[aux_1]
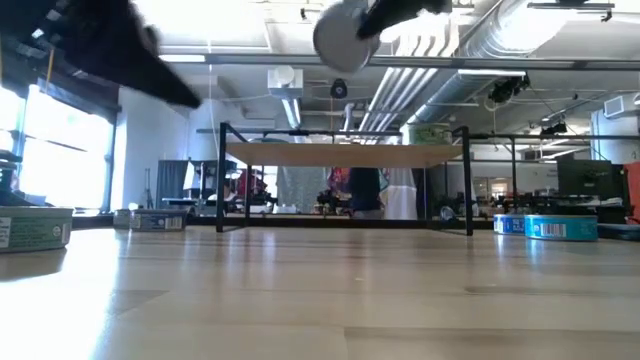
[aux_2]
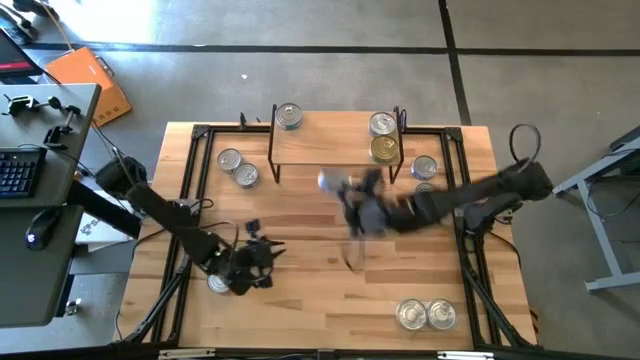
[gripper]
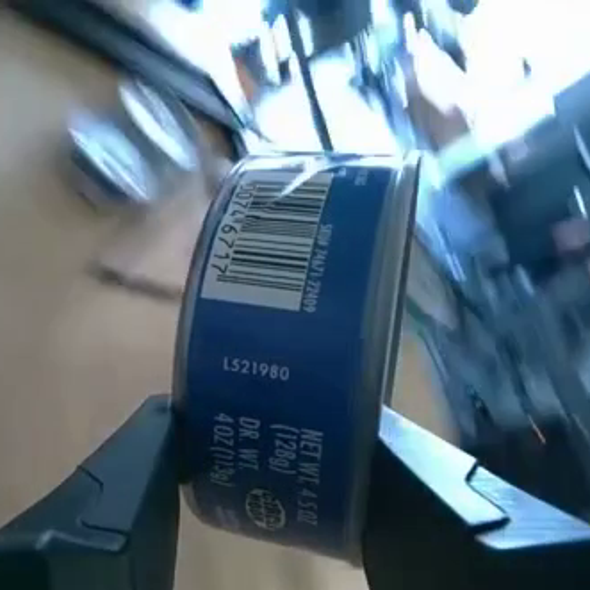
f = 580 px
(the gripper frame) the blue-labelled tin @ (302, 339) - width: 0.033 m
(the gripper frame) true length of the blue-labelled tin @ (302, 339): 0.066 m
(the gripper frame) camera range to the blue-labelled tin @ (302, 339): 0.084 m
